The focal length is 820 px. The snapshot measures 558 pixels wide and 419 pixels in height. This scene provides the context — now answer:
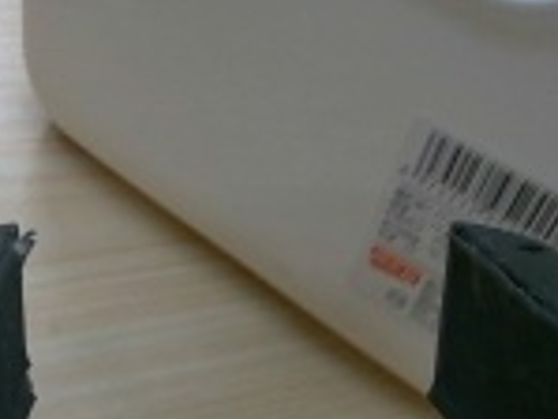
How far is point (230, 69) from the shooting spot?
0.156 m

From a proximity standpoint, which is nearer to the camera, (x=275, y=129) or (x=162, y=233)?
(x=275, y=129)

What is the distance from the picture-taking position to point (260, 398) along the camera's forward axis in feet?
0.526

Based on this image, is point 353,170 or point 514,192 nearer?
point 514,192

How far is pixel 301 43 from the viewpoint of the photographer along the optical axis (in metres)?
0.140

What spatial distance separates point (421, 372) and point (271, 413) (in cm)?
3.0

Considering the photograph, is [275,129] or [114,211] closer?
[275,129]

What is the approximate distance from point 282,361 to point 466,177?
6.3 cm

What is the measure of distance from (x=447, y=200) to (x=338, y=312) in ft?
0.149

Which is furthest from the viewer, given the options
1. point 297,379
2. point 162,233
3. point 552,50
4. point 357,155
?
point 162,233

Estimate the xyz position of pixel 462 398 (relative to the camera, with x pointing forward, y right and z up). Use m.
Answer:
(0.098, 0.021, -0.022)

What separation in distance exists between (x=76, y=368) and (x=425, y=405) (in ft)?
0.233

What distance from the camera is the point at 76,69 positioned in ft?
0.597

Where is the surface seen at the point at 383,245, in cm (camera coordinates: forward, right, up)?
(14.8, 1.8, -0.6)

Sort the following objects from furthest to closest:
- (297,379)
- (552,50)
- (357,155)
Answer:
(297,379), (357,155), (552,50)

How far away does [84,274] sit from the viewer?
0.565 ft

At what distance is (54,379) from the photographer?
15.1 cm

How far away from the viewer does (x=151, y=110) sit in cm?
17.3

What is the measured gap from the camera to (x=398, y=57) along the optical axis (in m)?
0.126

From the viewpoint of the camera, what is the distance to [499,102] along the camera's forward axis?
112 millimetres

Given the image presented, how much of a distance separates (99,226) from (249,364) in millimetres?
48

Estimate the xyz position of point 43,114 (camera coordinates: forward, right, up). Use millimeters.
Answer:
(209, -62, 25)

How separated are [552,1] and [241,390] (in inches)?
3.68
